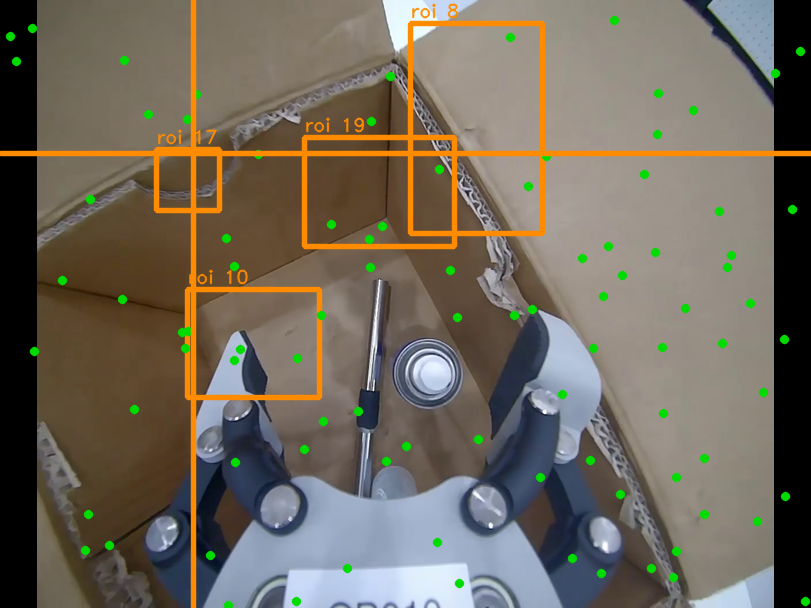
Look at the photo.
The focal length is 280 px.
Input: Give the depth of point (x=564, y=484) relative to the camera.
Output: 73 millimetres
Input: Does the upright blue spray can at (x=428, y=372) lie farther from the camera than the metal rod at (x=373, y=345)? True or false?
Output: false
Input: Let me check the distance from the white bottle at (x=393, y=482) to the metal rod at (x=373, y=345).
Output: 114 millimetres
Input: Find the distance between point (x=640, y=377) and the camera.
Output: 108 millimetres
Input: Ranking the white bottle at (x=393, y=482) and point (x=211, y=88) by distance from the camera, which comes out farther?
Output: the white bottle at (x=393, y=482)
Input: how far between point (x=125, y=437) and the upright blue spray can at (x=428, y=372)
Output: 178 millimetres
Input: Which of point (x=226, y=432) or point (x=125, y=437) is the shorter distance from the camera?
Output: point (x=226, y=432)
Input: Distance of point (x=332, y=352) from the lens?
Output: 262 millimetres
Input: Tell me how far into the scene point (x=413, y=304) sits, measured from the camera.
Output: 269 millimetres
